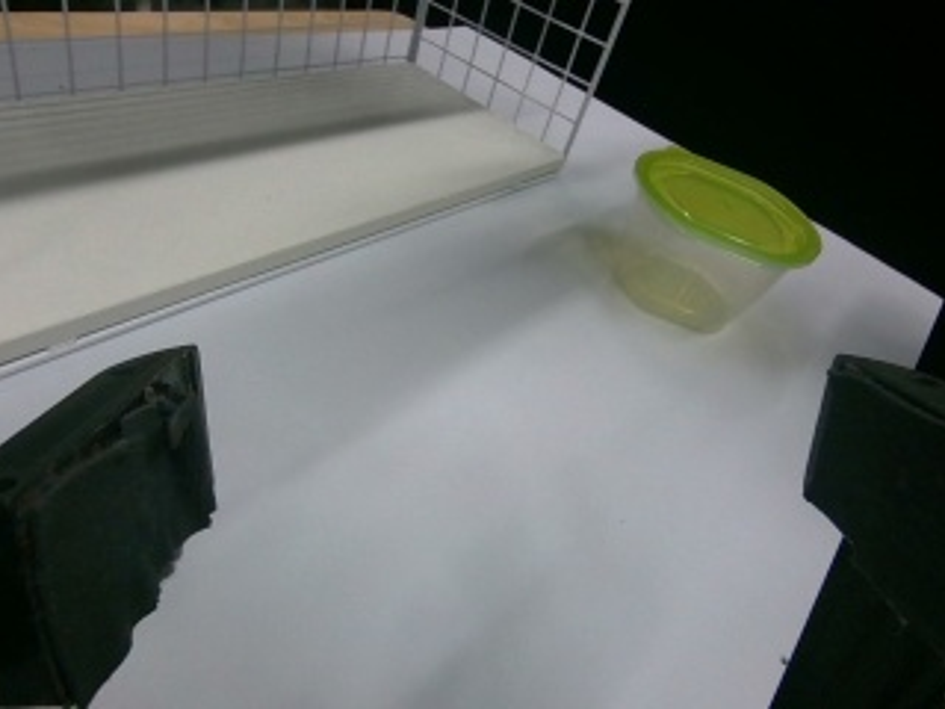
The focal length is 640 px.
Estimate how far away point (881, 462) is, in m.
0.077
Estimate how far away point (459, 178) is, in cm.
37.8
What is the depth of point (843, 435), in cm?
8.3
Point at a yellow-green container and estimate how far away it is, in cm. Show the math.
Position in the image: (716, 237)
Endpoints: (629, 215), (780, 277)
Apparent size = √((780 − 629)² + (277 − 215)²) = 163 px
True size ≈ 8.0 cm
Depth = focal length × true size / apparent size = 640 × 8.0 / 163 = 31.4 cm
